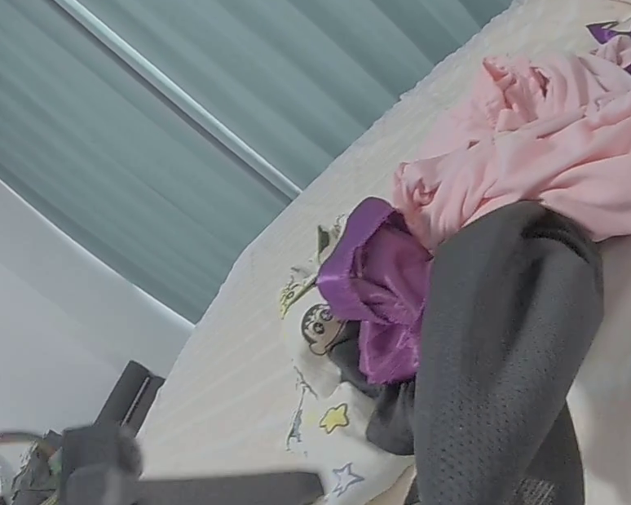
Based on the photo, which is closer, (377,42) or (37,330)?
(377,42)

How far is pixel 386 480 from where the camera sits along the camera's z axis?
0.741 ft

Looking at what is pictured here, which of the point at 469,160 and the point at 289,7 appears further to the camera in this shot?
the point at 289,7

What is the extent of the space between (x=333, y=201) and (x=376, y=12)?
32.58 inches

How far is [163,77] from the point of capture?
71.48 inches

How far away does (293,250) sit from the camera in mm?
961

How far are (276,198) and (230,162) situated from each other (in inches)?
10.82

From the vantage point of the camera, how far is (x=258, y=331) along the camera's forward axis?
76.3 cm

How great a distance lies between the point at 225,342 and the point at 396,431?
0.81 meters

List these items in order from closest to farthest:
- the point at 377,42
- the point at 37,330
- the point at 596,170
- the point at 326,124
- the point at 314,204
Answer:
the point at 596,170 → the point at 314,204 → the point at 377,42 → the point at 326,124 → the point at 37,330

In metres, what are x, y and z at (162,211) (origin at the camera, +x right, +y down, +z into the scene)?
(-0.861, -0.231, 2.400)

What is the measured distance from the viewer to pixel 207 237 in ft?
7.96

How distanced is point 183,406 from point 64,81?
1.86 m

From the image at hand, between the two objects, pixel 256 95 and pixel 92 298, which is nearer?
pixel 256 95

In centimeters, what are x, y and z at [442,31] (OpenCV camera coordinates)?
(40.0, -76.8, 132.6)

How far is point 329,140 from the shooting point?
1.77m

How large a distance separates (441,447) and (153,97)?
211.5 cm

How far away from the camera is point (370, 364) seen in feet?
0.87

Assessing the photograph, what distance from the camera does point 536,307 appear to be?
0.10 meters

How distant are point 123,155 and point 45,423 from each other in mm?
1710

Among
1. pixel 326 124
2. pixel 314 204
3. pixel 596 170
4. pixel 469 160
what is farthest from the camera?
pixel 326 124

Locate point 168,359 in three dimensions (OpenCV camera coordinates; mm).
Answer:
(-1033, 710, 2885)

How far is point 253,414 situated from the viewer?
0.52 meters
